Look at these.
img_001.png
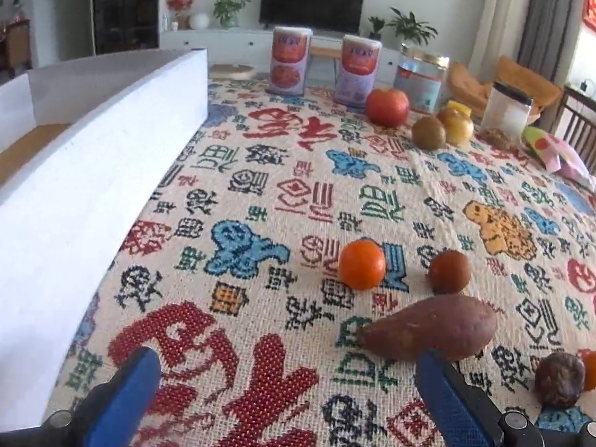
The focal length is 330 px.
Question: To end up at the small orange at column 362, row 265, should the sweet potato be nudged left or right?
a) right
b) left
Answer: b) left

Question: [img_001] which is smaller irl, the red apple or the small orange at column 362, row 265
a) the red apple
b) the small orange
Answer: b) the small orange

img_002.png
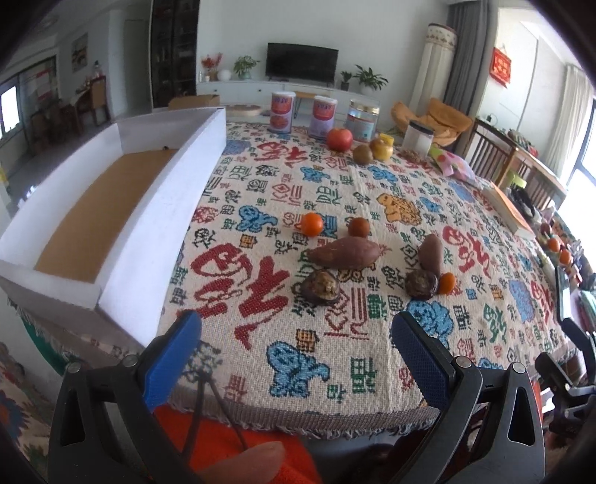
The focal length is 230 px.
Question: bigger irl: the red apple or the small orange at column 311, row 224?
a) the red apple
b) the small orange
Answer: a) the red apple

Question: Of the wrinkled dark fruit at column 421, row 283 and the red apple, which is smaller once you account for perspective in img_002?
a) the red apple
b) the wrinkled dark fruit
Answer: b) the wrinkled dark fruit

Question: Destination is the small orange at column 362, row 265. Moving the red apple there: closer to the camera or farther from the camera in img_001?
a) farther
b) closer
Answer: b) closer

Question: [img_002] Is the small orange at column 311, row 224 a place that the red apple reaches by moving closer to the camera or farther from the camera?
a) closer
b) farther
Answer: a) closer

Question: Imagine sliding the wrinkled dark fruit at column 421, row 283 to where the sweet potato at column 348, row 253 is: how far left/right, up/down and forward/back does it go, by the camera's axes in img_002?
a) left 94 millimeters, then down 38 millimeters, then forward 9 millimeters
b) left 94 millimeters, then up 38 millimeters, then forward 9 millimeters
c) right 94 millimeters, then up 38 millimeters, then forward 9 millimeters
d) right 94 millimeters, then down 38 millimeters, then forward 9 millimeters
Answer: b) left 94 millimeters, then up 38 millimeters, then forward 9 millimeters

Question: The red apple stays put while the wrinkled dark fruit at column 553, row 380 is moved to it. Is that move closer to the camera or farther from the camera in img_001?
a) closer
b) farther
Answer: b) farther

